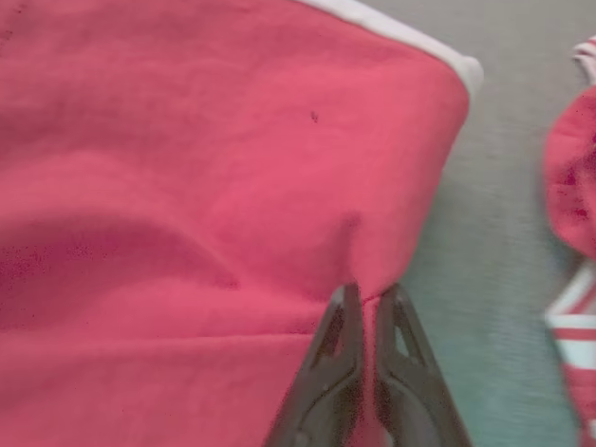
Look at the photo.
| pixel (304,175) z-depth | 12.0 centimetres |
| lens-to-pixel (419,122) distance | 11.7 centimetres |
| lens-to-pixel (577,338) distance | 12.8 centimetres |
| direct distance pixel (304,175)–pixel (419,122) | 3.2 centimetres |
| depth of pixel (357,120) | 12.3 centimetres |
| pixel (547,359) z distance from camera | 13.2 centimetres |
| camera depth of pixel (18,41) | 13.5 centimetres |
